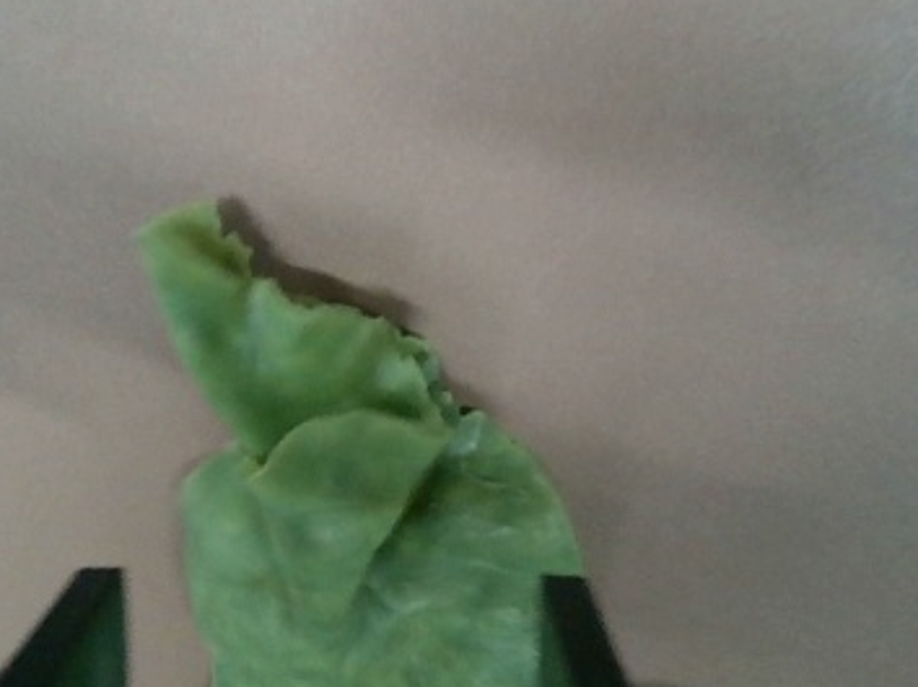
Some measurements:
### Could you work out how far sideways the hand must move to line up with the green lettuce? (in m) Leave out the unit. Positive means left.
-0.006

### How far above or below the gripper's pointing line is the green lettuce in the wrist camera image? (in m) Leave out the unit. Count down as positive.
-0.006

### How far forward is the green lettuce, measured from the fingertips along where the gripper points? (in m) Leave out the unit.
0.036

